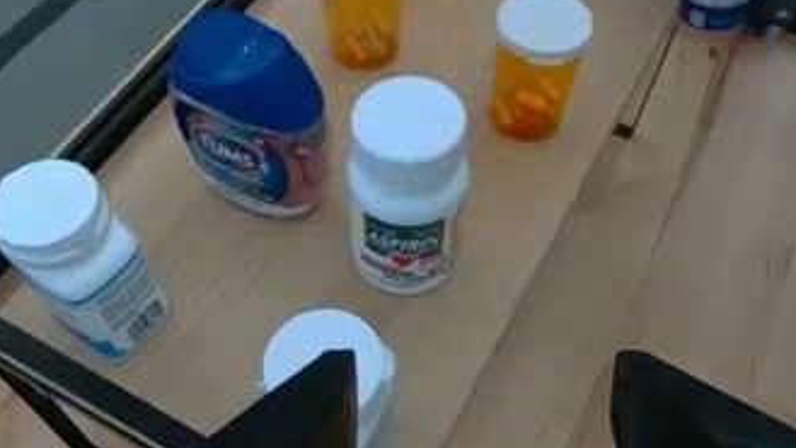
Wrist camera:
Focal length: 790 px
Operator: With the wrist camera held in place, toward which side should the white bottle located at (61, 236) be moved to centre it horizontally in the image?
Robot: Right
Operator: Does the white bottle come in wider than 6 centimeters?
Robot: Nope
